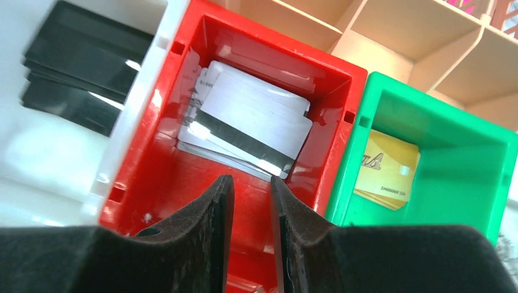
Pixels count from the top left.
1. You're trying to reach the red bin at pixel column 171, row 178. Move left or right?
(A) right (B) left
B
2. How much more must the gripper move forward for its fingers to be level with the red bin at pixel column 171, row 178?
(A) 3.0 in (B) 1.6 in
B
